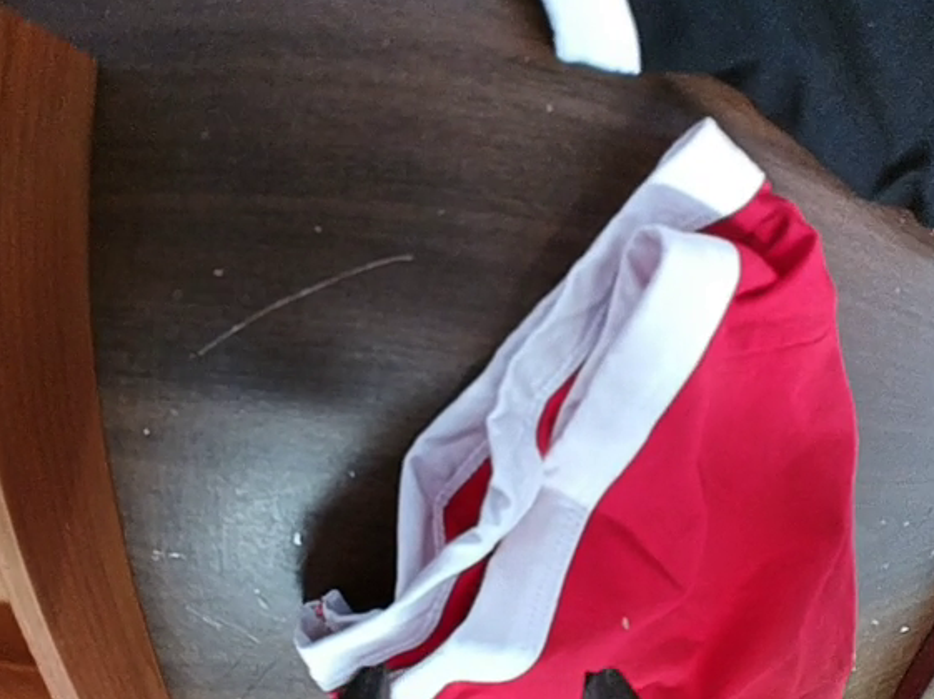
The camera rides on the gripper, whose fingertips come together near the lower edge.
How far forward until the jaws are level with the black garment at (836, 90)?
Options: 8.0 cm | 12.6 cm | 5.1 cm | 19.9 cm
8.0 cm
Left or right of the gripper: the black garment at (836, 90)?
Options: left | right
right
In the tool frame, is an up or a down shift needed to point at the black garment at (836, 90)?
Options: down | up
up
